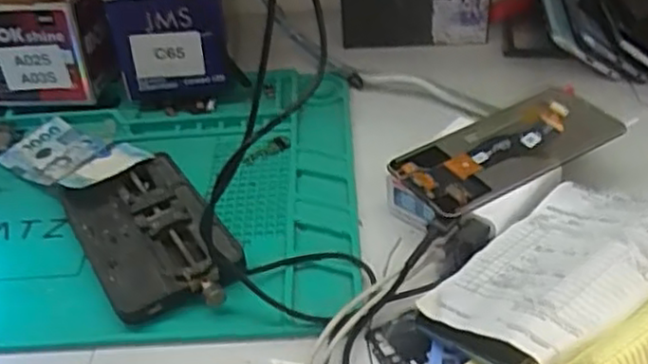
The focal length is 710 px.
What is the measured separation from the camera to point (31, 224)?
0.53 metres

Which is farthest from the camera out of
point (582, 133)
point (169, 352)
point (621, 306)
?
point (582, 133)

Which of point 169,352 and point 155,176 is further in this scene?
point 155,176

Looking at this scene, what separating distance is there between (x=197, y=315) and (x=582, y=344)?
0.23m

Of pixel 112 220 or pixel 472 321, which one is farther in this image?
pixel 112 220

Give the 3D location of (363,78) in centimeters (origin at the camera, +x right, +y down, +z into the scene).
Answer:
(3.6, -9.4, 64.4)

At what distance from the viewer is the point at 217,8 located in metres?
0.57

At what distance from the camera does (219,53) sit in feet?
1.97

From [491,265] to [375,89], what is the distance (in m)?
0.26

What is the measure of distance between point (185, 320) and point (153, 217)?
0.09 meters

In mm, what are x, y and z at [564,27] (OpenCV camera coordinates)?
(211, -136, 627)

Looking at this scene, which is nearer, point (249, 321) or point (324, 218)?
point (249, 321)

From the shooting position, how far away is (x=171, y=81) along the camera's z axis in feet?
2.02

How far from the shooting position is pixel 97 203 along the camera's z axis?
523 millimetres

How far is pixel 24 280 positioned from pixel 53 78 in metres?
0.21

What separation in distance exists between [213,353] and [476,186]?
19.8 cm

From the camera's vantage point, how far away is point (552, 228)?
44.2 centimetres

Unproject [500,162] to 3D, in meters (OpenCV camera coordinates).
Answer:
(0.120, -0.013, 0.483)

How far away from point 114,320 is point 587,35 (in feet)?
1.46

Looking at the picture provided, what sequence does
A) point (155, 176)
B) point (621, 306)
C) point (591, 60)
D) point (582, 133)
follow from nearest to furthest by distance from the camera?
1. point (621, 306)
2. point (582, 133)
3. point (155, 176)
4. point (591, 60)

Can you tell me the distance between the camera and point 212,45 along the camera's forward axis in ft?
1.95

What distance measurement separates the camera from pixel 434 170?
48.5 centimetres

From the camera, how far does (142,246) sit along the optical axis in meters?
0.48
